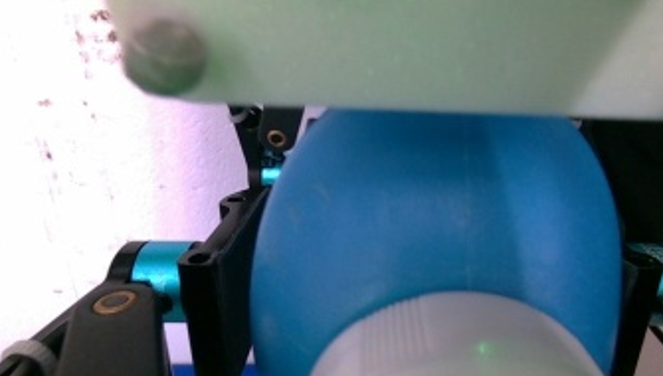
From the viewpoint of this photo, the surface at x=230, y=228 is 93 millimeters away.
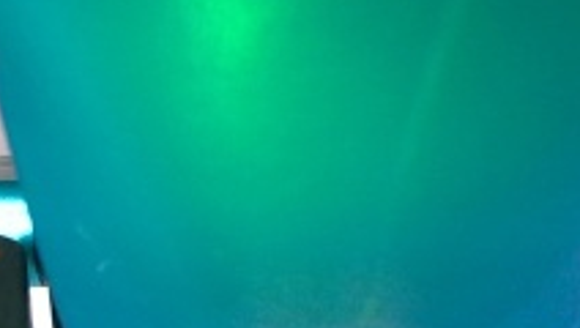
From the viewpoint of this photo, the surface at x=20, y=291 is 67 millimeters away.
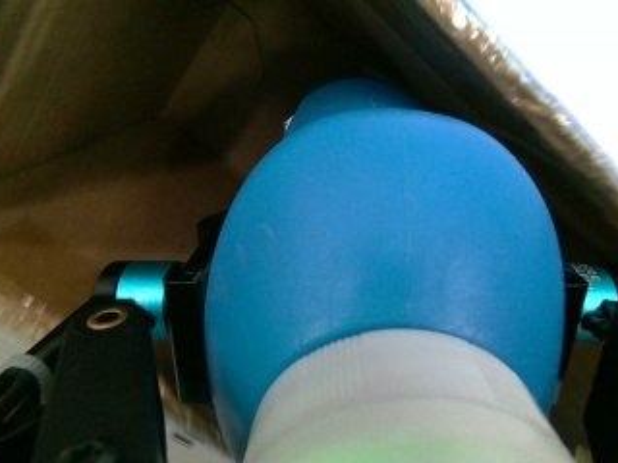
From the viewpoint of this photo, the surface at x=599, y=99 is 218 millimeters away.
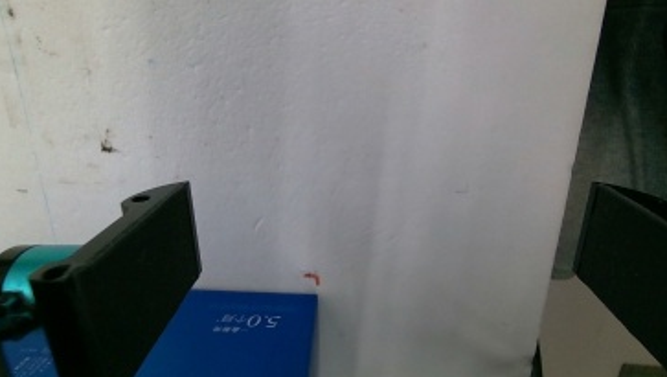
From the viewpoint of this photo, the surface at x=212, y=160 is 222 millimeters away.
